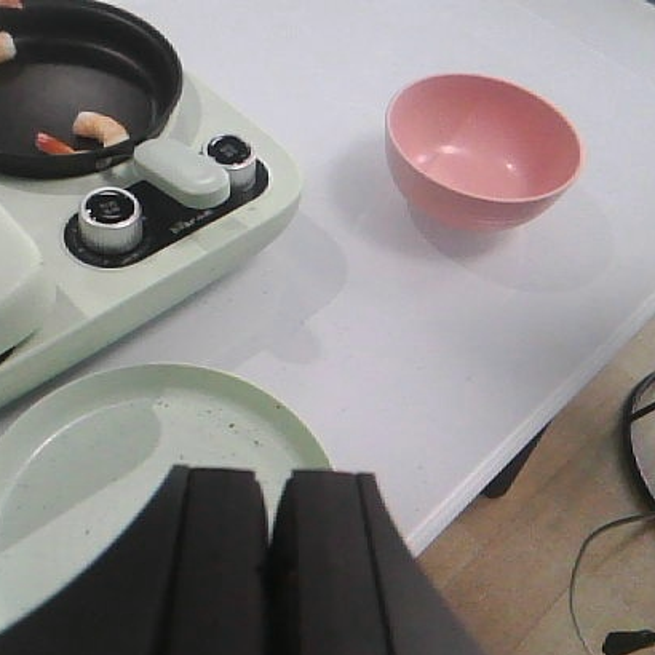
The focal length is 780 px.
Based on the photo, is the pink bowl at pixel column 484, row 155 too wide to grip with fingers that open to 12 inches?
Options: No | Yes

No

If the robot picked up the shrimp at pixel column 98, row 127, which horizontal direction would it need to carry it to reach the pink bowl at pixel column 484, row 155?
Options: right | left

right

